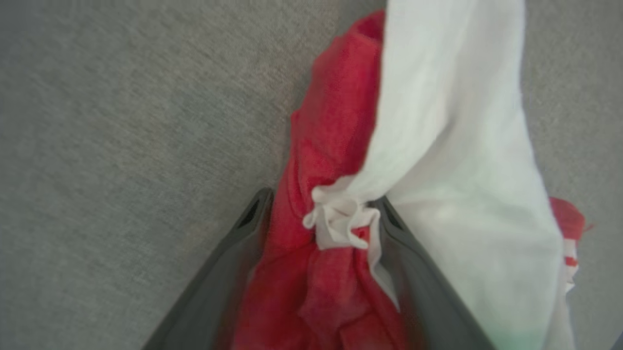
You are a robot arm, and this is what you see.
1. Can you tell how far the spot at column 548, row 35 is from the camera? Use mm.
88 millimetres
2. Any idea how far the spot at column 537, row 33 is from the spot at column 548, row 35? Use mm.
6 millimetres
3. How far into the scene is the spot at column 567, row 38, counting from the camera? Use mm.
91 millimetres
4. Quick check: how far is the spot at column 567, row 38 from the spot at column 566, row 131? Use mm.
39 millimetres
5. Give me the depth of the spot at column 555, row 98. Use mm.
96 millimetres
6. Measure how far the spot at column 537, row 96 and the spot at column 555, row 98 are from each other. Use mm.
11 millimetres
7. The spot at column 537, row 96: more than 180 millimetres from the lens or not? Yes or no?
No
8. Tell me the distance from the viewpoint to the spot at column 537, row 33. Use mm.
87 millimetres
